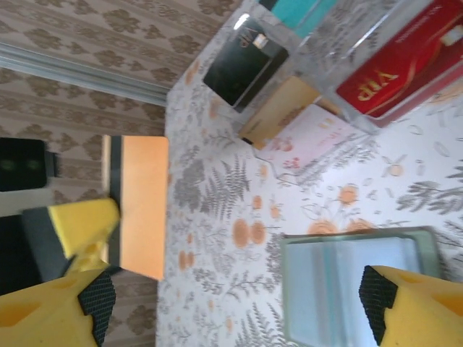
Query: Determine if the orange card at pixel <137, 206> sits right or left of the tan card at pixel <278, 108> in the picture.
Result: left
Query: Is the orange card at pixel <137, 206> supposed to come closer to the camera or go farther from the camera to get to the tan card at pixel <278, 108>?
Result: farther
